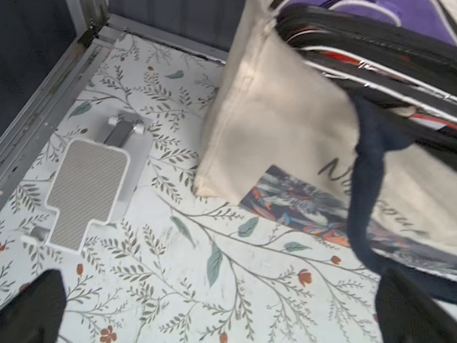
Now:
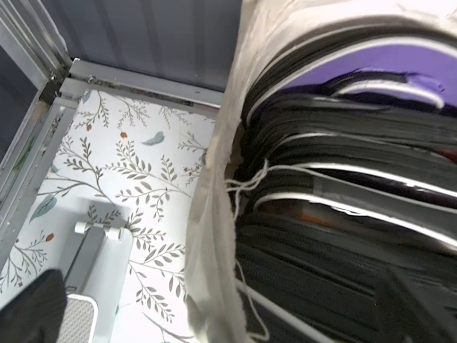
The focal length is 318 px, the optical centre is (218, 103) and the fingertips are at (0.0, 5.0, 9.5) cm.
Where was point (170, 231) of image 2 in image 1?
[183, 140]
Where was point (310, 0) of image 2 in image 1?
out of view
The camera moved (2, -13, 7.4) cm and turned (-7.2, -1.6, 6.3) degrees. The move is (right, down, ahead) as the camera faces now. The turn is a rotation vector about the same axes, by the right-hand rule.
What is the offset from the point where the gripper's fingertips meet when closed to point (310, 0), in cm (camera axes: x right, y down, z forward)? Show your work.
Same point in image 1: out of view, so can't triangulate
Estimated depth ≈ 18.8 cm
Right of the camera ≈ 5.4 cm
Down from the camera ≈ -5.7 cm
Offset = (right, down, depth) - fingertips = (5.4, -5.7, 18.8) - (0.0, 5.0, 9.5) = (5.4, -10.7, 9.3) cm
Between the fingers? no
